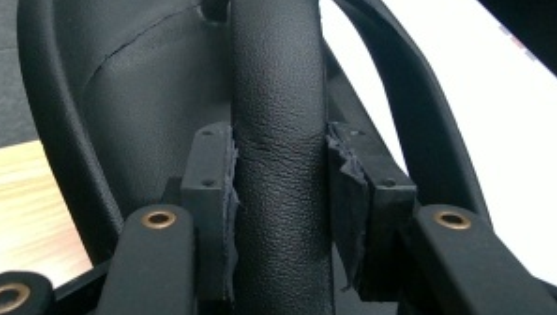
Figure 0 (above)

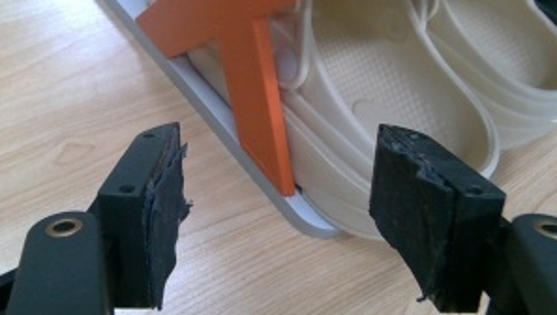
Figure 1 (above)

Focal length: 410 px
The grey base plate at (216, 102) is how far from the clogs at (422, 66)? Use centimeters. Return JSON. {"answer_cm": 11.1}
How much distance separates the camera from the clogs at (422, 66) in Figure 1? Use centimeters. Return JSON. {"answer_cm": 21.7}
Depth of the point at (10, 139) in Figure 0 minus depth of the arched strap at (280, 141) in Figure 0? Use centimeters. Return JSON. {"answer_cm": 84.5}
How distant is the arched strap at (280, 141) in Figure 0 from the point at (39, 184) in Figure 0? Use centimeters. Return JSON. {"answer_cm": 29.7}
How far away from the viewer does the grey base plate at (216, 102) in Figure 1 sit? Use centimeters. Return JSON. {"answer_cm": 23.0}
